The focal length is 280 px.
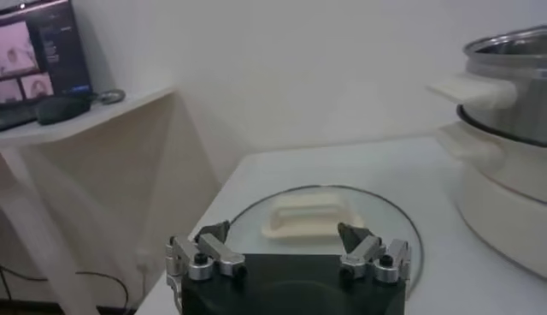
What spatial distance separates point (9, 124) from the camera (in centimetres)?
55.5

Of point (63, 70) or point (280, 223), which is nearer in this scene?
point (280, 223)

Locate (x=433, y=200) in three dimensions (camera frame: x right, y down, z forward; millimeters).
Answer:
(243, 64, 428)

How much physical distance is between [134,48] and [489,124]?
2.502 feet

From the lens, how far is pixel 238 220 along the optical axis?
1.573 ft

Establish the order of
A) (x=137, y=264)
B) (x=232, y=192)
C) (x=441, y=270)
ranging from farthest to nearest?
1. (x=137, y=264)
2. (x=232, y=192)
3. (x=441, y=270)

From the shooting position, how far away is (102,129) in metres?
0.83

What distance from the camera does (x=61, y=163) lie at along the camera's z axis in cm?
92.7

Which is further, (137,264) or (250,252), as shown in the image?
(137,264)

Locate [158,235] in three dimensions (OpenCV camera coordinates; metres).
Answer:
(-0.400, 0.263, 0.962)

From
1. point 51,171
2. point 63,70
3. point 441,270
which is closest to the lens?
point 441,270

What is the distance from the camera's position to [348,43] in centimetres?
60.5

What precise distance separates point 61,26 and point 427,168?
0.90 meters

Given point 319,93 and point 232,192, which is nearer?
point 232,192

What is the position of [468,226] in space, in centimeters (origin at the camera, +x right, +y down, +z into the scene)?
(25.6, 8.9, 36.7)

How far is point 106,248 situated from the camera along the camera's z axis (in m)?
1.05

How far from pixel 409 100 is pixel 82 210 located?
3.606ft

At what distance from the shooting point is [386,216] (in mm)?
415

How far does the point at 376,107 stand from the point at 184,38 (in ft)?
1.59

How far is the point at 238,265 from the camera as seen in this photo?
0.500 feet

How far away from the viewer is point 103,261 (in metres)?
1.08

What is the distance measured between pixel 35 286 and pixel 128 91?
0.94 m

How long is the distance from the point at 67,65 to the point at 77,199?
486 millimetres
